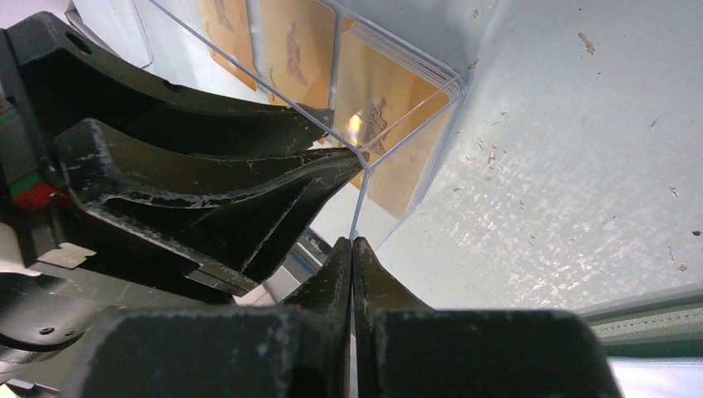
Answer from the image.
the surface at (525, 260) z distance from camera (mm): 170
the surface at (525, 263) distance to camera (mm): 171
depth reading for the surface at (463, 206) (mm): 178
viewer distance to the surface at (666, 235) (mm): 118
the surface at (377, 277) distance from viewpoint (mm): 97
distance between the surface at (525, 263) and the surface at (377, 277) (mm): 107
the surface at (685, 136) z-depth (mm): 100
depth of the surface at (320, 201) (mm): 172
